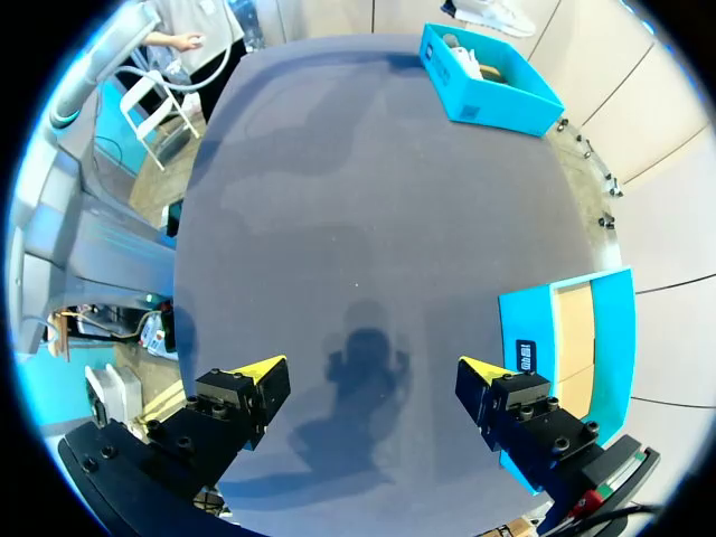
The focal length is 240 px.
Q1. What is the distance between the camera and pixel (x=454, y=286)?
[1] 751 mm
[2] 384 mm
A1. [2]

Q2. How far is pixel (x=401, y=407) from me, looking through this camera?
[1] 349 mm
[2] 77 mm
[3] 164 mm
A2. [1]

Q3. Along the viewing direction, how far away is pixel (x=225, y=196)?
[1] 404 mm
[2] 219 mm
[3] 745 mm
A3. [1]

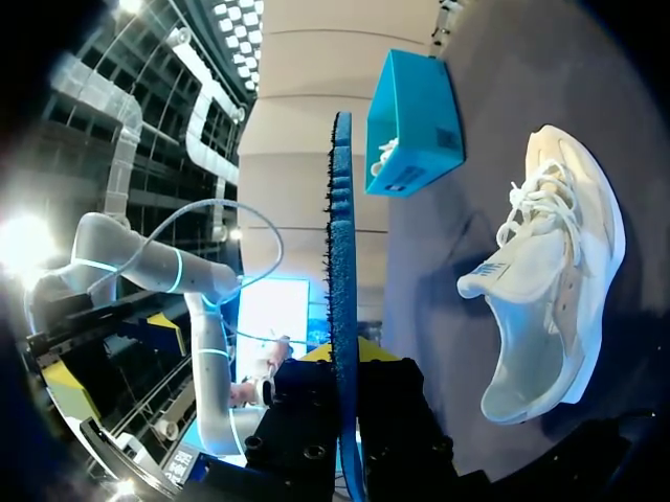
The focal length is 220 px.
Q4. What is the distance between the camera and pixel (x=294, y=169)?
[1] 962 mm
[2] 1741 mm
[3] 3150 mm
A4. [2]

Q5. How far is pixel (x=482, y=397) from me, looking through this camera?
[1] 545 mm
[2] 262 mm
A5. [2]

Q6. Along the viewing direction, how far away is pixel (x=442, y=162)?
[1] 183 mm
[2] 557 mm
[3] 384 mm
[4] 265 mm
A6. [3]

